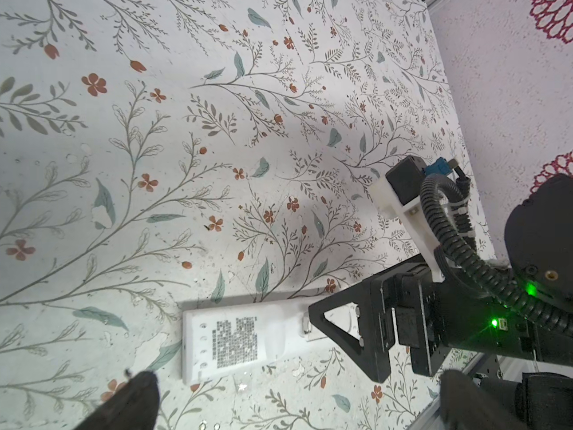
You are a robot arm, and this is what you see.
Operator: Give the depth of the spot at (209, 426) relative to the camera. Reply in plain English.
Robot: The depth is 233 millimetres.
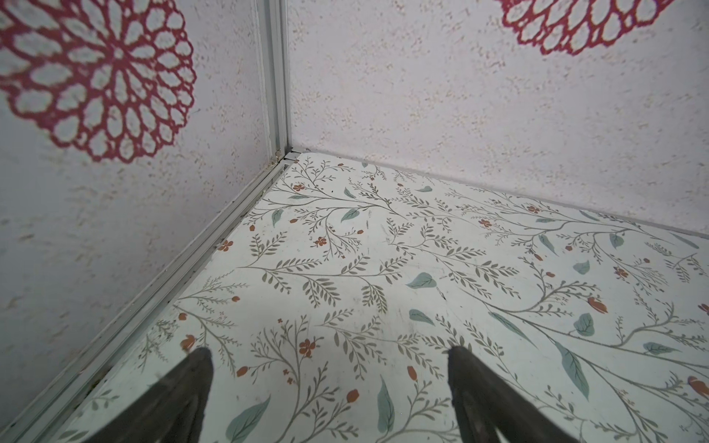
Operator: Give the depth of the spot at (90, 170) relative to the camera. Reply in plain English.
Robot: The depth is 213 millimetres.
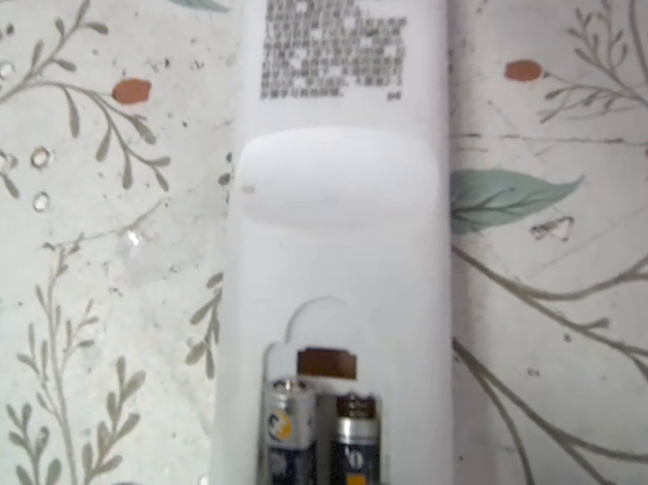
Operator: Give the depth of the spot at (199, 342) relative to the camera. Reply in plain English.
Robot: The depth is 153 millimetres.
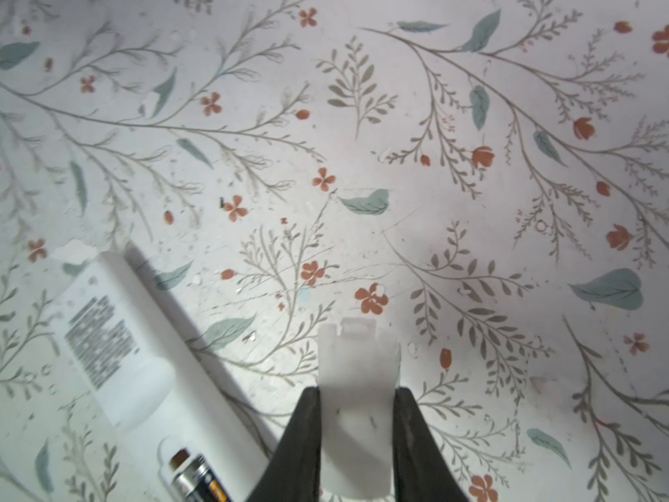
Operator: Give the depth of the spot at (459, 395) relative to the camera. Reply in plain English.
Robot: The depth is 142 millimetres.
